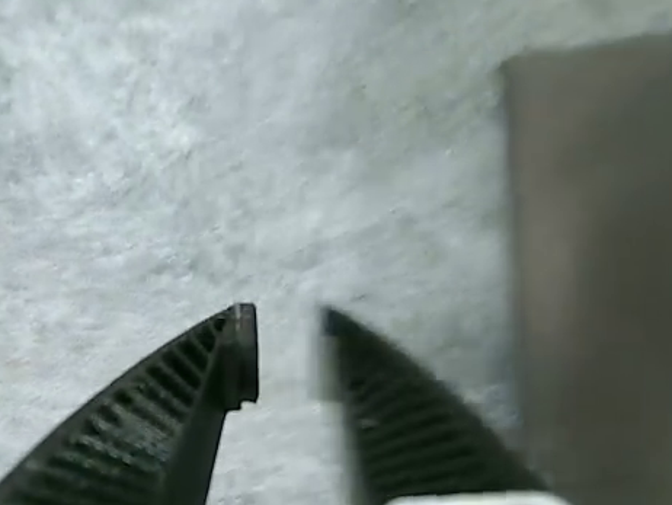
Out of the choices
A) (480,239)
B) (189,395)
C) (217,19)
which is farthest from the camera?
(480,239)

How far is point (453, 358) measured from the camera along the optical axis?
0.610 feet

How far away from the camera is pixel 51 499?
81 mm

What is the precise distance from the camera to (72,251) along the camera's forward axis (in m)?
0.168

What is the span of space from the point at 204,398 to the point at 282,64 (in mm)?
86

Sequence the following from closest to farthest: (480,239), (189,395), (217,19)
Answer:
(189,395) → (217,19) → (480,239)

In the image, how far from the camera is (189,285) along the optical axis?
0.174m

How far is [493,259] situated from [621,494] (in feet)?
0.273

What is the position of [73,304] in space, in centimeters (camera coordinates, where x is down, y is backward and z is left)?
(1.4, -17.3, 7.0)

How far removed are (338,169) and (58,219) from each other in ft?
0.239

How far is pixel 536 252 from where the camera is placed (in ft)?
0.583

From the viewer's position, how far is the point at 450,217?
0.568ft

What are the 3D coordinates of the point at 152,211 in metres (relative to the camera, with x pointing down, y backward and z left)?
(-0.010, -0.166, 0.047)

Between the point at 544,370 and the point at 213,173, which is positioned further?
the point at 544,370

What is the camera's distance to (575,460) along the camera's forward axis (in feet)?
0.654

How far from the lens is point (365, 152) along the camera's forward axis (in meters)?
0.166

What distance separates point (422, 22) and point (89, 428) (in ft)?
0.380

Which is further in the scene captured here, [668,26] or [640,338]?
[640,338]

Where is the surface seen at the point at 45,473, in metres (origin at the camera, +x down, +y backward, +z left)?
(0.028, -0.084, 0.037)

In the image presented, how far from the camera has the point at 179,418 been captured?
0.098m

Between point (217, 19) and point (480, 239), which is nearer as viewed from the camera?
point (217, 19)

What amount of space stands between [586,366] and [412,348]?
0.048 meters

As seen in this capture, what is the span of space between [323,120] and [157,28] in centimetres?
4.5
